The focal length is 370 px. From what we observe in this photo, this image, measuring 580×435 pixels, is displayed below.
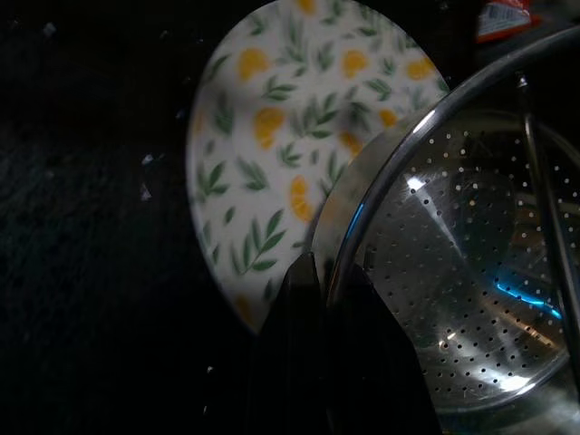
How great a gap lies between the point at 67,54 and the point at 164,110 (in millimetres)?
34

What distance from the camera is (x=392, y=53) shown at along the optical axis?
19.6 cm

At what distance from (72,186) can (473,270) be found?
6.20 inches

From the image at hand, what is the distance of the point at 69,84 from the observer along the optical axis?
0.120m

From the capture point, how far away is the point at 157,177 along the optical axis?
136mm

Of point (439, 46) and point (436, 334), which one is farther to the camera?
point (439, 46)

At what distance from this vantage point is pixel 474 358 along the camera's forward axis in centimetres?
15.7

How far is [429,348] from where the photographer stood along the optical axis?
15.1 centimetres

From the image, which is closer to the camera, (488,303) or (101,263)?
(101,263)

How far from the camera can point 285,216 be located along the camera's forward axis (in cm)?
15.1

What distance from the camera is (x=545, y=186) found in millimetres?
130

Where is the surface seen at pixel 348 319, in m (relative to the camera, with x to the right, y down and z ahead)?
(0.012, 0.023, 0.076)

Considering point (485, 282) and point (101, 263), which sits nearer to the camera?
point (101, 263)

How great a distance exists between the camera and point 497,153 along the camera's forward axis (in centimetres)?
15.1

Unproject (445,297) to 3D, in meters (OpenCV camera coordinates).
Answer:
(0.066, 0.037, 0.156)

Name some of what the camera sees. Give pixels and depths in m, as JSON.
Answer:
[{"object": "plate", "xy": [271, 154], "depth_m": 0.153}]

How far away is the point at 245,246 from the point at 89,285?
54mm

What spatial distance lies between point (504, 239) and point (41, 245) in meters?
0.174
